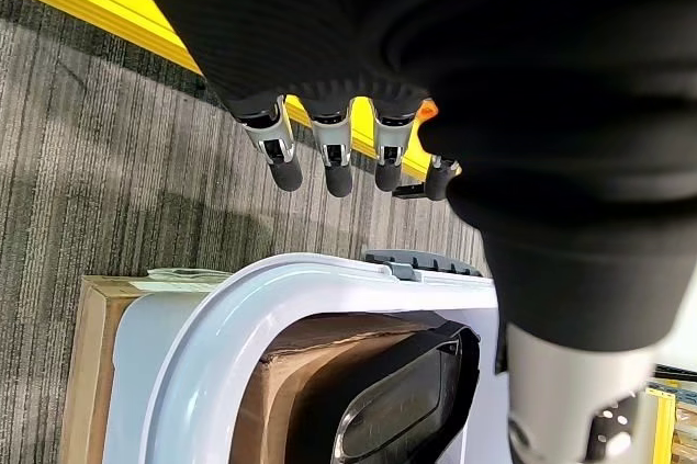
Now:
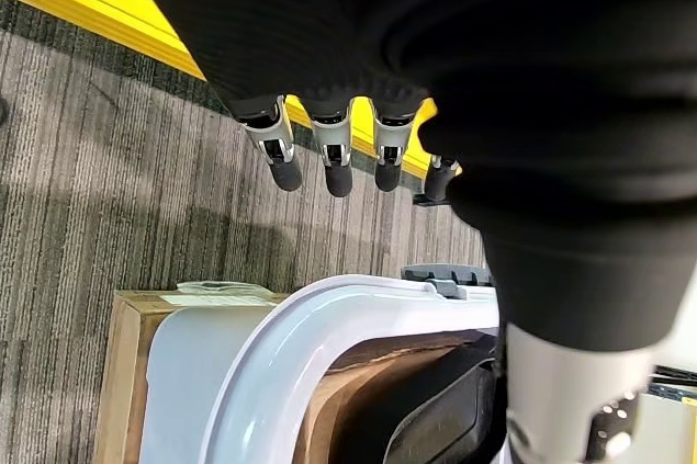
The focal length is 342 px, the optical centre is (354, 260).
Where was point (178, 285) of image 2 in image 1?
[149, 272]
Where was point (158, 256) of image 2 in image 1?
[128, 241]
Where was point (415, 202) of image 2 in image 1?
[395, 194]
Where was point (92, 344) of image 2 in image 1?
[59, 330]
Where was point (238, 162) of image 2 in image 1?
[213, 148]
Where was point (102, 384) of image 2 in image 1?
[70, 370]
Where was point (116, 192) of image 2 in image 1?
[84, 175]
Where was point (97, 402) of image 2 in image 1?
[64, 387]
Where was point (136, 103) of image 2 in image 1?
[106, 84]
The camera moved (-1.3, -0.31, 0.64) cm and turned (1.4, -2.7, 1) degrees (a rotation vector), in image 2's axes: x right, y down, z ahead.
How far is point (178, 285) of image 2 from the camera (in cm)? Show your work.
Match in image 1: (149, 272)
Lens distortion: small
Without the rotation = (149, 272) rotated by (-1.4, 2.7, -1) degrees = (170, 283)
Disparity in x = 170 − 178 = -8 px, too small to triangulate
Estimated depth ≈ 46.7 cm
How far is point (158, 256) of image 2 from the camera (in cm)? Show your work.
Match in image 1: (128, 241)
Lens distortion: small
Without the rotation = (128, 241) rotated by (-1.4, 2.7, -1) degrees = (150, 253)
Disparity in x = 150 − 158 = -8 px, too small to triangulate
Estimated depth ≈ 45.6 cm
